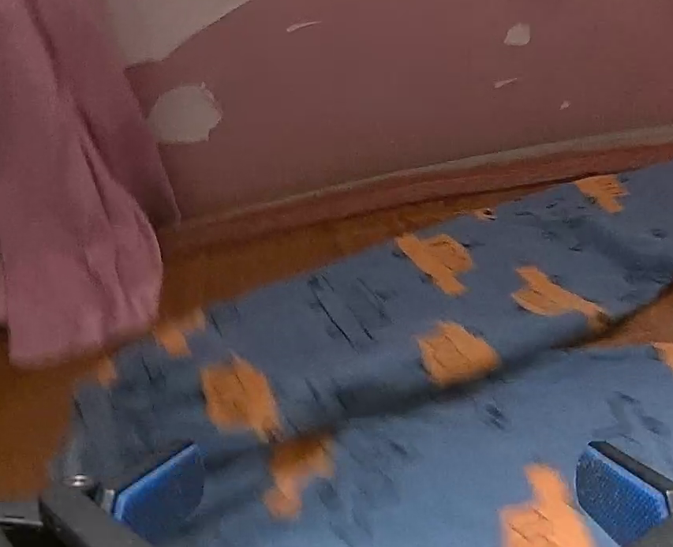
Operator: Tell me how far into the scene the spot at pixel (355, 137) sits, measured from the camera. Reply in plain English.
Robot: It's about 0.589m away.
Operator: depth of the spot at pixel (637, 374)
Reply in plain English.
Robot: 0.326m.
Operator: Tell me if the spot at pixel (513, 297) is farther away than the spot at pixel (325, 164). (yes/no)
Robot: no
